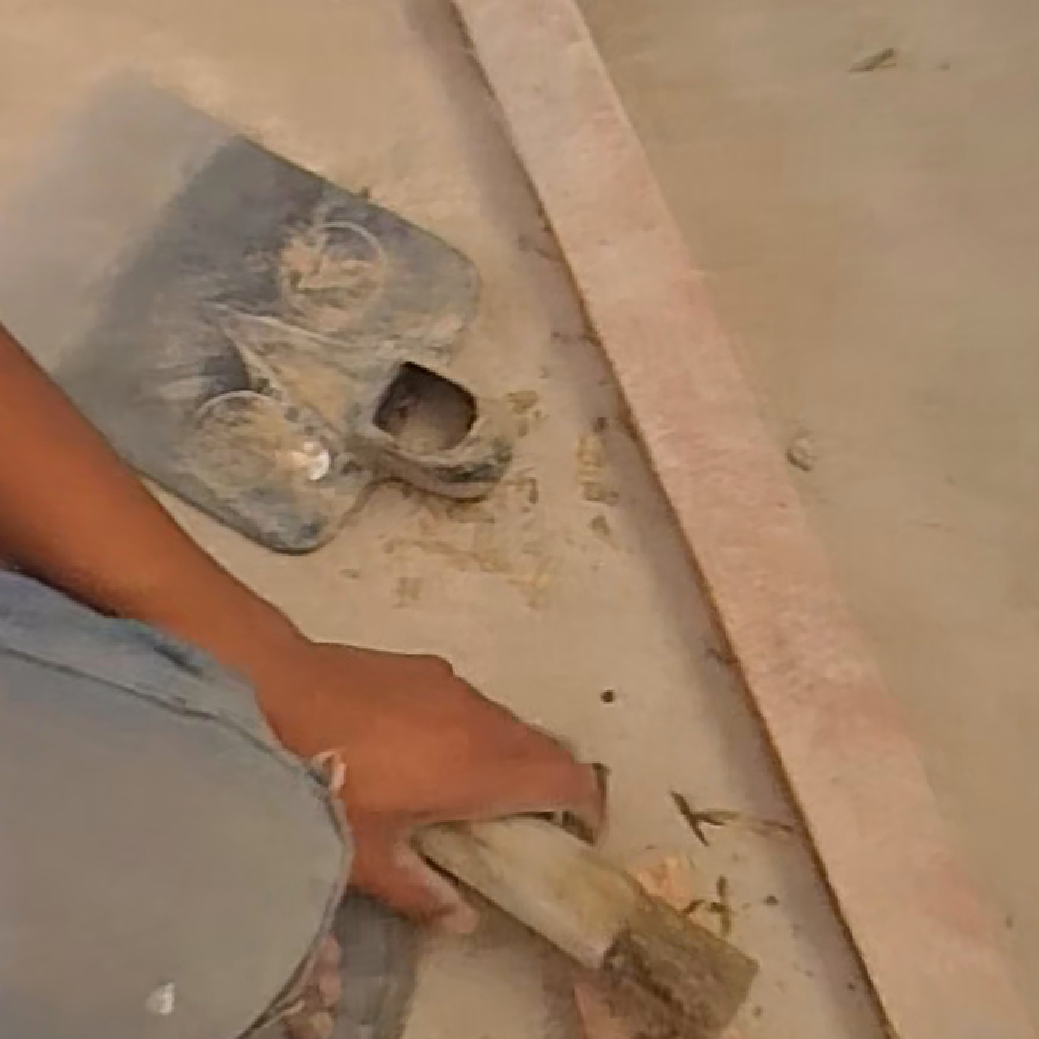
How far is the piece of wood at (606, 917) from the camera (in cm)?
42.0
